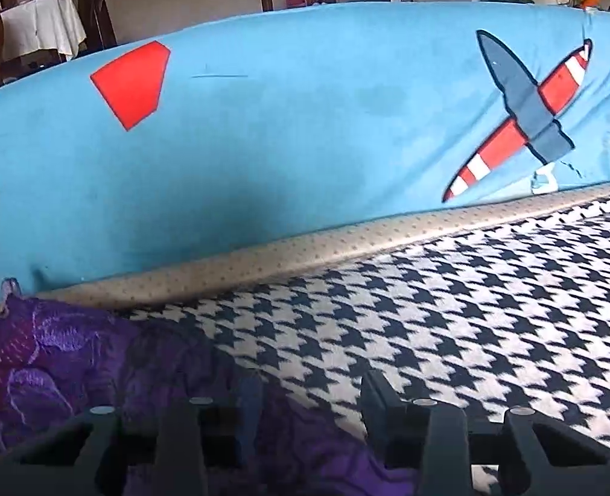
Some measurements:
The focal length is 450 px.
1. How much distance separates the camera from the long blue printed cushion seen at (x=306, y=128) (centimeters)?
Close to 31.0 centimetres.
2. Find a houndstooth cover and give the pixel.
(x=548, y=309)
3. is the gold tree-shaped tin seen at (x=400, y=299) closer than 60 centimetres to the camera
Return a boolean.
This image doesn't seem to have a gold tree-shaped tin in it.
4. What distance separates the surface at (x=317, y=271) from the surface at (x=136, y=370) (centimeters)?
About 13.9 centimetres apart.
5. Looking at this photo, what's the depth of the surface at (x=235, y=444) (centimeters)?
About 8.2 centimetres from the camera.
